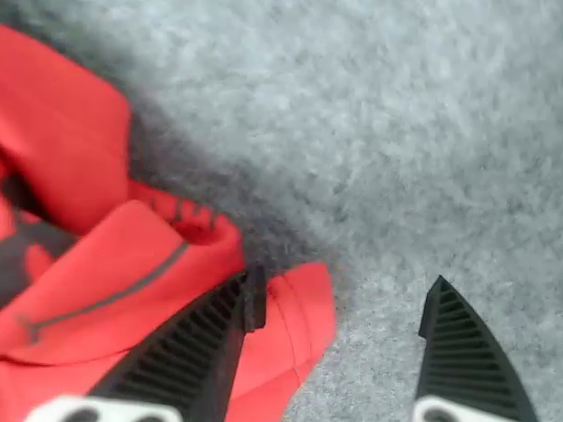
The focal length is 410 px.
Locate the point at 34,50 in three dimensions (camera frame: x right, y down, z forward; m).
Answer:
(-0.065, -0.043, 0.110)

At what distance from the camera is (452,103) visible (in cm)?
14.1

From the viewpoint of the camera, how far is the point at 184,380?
0.09 metres

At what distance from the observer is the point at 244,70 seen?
0.14 meters

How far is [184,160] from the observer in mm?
149

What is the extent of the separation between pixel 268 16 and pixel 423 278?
11.4 cm

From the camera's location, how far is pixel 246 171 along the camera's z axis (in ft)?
0.49

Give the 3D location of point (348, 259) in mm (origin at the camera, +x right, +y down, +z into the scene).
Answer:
(27, 19, 162)

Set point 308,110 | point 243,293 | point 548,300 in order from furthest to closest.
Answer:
1. point 548,300
2. point 308,110
3. point 243,293

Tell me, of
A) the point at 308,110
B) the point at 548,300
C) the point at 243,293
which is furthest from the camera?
the point at 548,300

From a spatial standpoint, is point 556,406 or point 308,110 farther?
point 556,406

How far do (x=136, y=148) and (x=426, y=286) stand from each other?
124 mm

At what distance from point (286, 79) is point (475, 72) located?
0.06m

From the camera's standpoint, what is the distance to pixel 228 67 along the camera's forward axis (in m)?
0.14

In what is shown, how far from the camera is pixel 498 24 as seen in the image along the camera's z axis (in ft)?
0.43

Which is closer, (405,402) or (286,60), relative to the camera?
(286,60)

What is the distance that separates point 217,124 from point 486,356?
0.352 feet

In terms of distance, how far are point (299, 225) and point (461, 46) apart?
0.273 ft

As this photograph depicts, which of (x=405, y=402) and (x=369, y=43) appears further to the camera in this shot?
(x=405, y=402)

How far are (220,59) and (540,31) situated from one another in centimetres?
10.6

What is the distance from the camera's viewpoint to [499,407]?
2.94 inches

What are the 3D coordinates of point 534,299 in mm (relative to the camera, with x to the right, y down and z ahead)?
(105, 37, 167)

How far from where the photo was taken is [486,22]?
132mm
